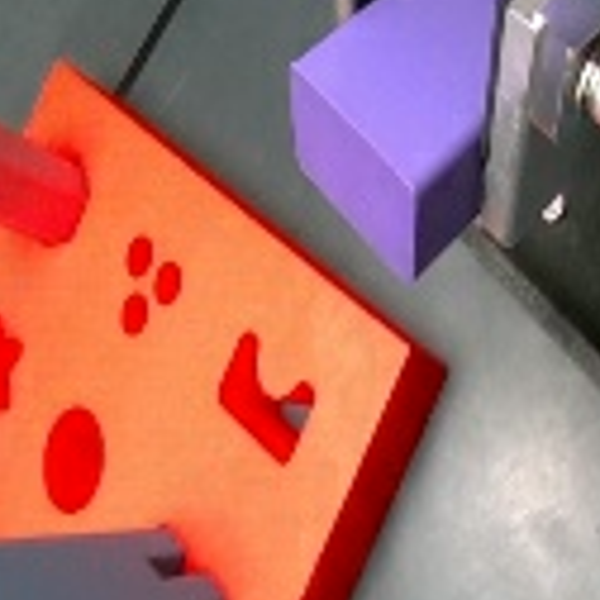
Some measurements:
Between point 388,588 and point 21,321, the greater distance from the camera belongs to point 21,321.
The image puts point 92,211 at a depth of 371 mm.
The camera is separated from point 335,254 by 360 mm.
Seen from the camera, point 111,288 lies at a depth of 358 mm.
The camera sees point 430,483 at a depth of 322 mm.
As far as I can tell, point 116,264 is 358 mm from the camera.
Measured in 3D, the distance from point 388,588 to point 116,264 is 166 mm.
